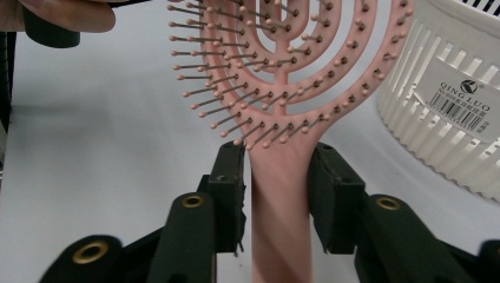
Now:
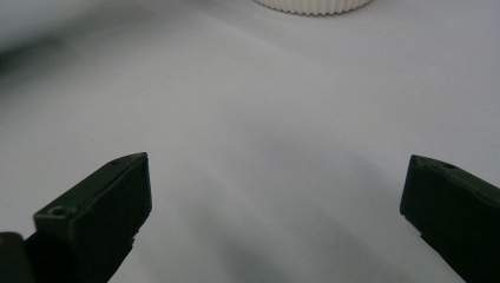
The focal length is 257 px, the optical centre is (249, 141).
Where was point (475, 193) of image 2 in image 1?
on the gripper
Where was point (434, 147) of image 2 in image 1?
out of view
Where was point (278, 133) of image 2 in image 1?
out of view
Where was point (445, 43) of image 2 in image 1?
out of view
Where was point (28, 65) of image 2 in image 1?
[110, 141]
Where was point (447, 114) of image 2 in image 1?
out of view
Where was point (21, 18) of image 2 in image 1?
[117, 61]
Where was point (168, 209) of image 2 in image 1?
out of view
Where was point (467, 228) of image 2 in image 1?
on the gripper
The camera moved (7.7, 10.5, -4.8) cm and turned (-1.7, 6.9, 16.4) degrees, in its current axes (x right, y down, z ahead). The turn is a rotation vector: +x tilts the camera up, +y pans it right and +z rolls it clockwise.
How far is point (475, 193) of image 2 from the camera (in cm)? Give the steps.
Match in image 1: it moves with the camera, so can't triangulate
Estimated depth ~ 6.3 cm
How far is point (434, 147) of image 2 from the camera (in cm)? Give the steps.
Match in image 1: out of view, so can't triangulate
Estimated depth ~ 13.7 cm
